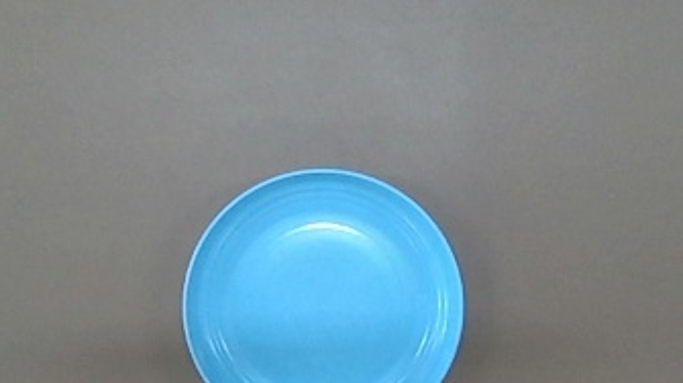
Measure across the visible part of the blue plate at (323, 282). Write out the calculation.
Physical span ~ 19.6 cm
Edge pixels: (184, 306), (461, 306)
Span in the image = 461 - 184 = 277 px
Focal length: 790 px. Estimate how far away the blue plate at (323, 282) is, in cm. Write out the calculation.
Distance from the camera = focal length * physical span / span in the image = 790 * 19.6 / 277 = 55.9 cm
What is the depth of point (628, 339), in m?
0.583
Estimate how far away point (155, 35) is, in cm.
55.4
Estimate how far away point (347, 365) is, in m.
0.582
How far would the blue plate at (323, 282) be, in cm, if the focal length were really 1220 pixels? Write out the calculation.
Distance from the camera = focal length * physical span / span in the image = 1220 * 19.6 / 277 = 86.3 cm
